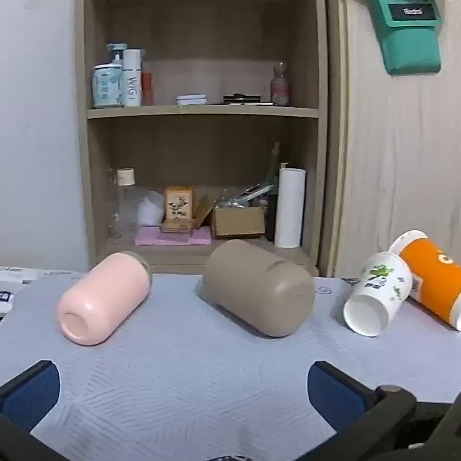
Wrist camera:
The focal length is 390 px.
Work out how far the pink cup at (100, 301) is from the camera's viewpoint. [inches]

14.2

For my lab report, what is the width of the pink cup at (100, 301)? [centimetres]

5.9

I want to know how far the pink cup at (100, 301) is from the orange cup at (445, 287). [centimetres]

38.6

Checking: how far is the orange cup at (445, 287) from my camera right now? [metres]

0.378

